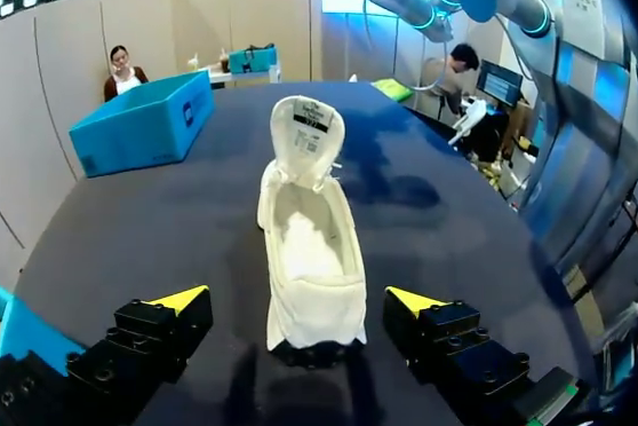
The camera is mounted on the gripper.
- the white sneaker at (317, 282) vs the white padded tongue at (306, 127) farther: white padded tongue
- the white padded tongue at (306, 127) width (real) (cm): 6.7
